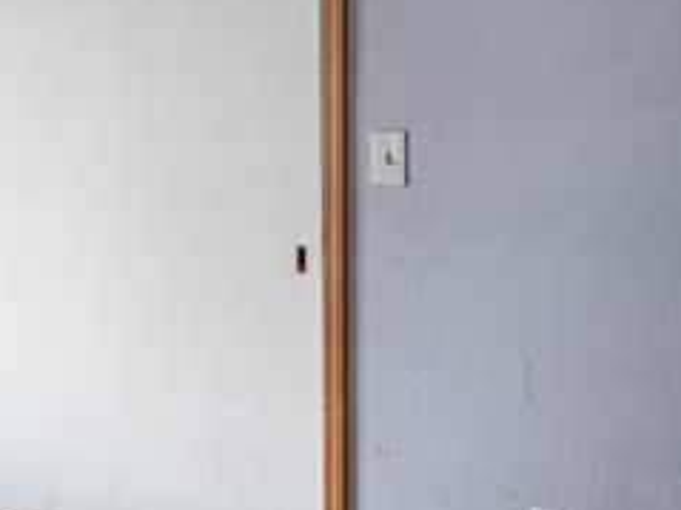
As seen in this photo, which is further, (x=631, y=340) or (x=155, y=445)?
(x=155, y=445)

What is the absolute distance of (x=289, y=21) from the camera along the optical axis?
208cm

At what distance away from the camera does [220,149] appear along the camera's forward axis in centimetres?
222

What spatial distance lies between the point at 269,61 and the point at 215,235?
0.46 metres

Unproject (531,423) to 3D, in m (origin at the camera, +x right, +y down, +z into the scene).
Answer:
(0.36, 0.32, 1.97)

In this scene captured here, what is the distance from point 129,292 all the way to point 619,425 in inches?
47.6

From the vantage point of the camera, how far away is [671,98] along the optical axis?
5.84 feet

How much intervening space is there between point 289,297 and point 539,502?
2.19ft

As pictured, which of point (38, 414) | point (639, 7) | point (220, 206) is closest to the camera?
point (639, 7)

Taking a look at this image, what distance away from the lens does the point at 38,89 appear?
246cm

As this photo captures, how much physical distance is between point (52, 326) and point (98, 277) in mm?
242

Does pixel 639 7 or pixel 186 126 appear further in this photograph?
pixel 186 126

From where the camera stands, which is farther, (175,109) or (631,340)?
(175,109)

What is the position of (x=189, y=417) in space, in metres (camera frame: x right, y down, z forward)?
(-0.40, 0.41, 2.37)

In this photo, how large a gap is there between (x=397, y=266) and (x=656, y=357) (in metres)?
0.52

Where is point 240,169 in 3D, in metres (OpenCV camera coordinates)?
(-0.25, -0.21, 2.20)

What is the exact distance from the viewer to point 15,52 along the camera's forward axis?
248 cm

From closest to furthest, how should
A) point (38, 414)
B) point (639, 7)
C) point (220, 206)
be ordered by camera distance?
point (639, 7), point (220, 206), point (38, 414)

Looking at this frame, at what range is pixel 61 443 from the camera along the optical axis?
261 centimetres

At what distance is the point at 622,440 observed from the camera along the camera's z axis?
191 cm

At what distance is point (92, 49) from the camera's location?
235 centimetres

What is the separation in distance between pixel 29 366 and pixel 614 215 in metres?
1.67

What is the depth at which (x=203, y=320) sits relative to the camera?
231 centimetres
